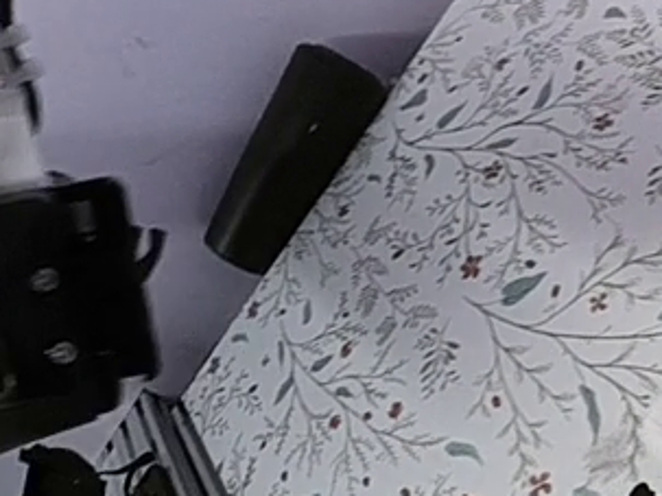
### What distance is the black cylinder seen at <291, 156> from the camera at?
25.9 in

### How far apart, point to point, are the surface at <411, 431> and the black cylinder seen at <291, 156>?
11.7 in

### Which is further into the scene, the surface at <180, 313> or the surface at <510, 411>?
The surface at <180, 313>

### What's the depth to the surface at <387, 311>?
20.7 in

